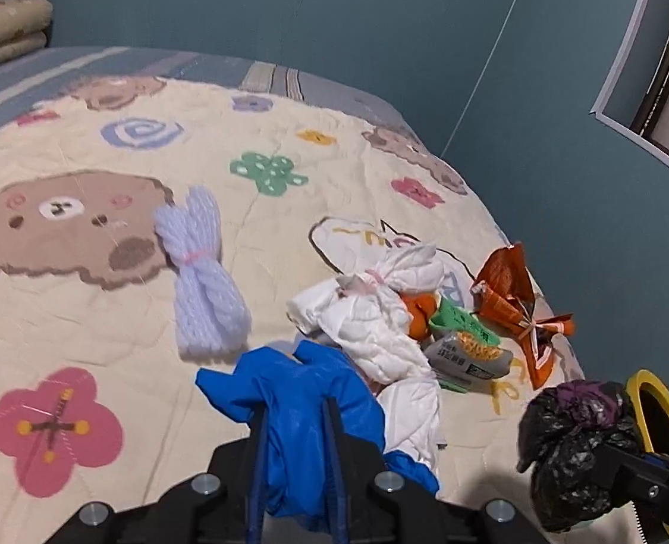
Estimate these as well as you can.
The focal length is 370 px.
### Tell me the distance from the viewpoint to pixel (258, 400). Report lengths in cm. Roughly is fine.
roughly 11cm

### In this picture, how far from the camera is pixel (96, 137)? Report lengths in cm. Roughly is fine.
roughly 39cm

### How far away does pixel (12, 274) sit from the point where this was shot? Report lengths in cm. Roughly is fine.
roughly 20cm

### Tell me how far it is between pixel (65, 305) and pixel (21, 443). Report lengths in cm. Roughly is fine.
roughly 11cm

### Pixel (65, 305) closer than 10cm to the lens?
nope

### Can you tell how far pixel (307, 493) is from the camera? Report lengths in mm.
roughly 93mm

